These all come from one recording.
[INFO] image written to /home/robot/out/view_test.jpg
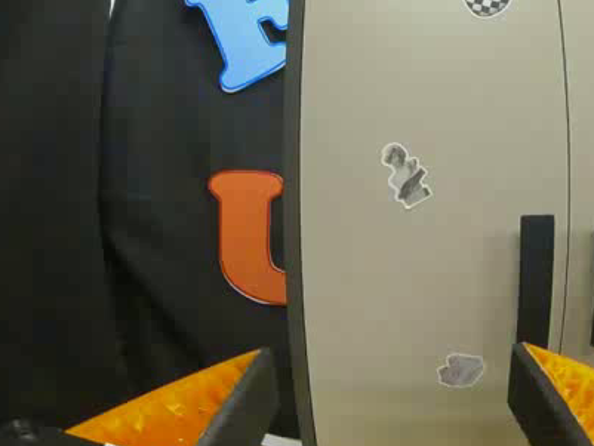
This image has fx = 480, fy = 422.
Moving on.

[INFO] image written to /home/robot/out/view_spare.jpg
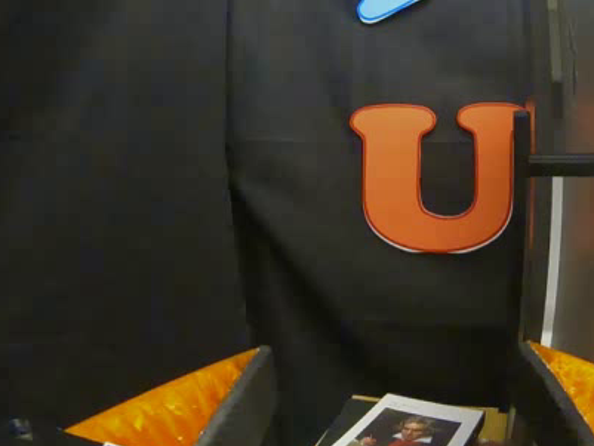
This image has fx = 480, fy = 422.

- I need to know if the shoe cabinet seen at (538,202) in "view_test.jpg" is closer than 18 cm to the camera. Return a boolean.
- False
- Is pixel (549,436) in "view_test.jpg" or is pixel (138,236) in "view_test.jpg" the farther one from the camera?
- It would be pixel (138,236) in "view_test.jpg".
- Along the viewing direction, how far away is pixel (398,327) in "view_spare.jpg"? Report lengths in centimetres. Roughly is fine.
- Close to 90 cm.
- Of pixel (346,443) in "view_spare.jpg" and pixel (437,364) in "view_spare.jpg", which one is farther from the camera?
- That's pixel (437,364) in "view_spare.jpg".
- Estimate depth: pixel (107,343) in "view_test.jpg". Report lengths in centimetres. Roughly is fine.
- The camera is 103 cm from pixel (107,343) in "view_test.jpg".
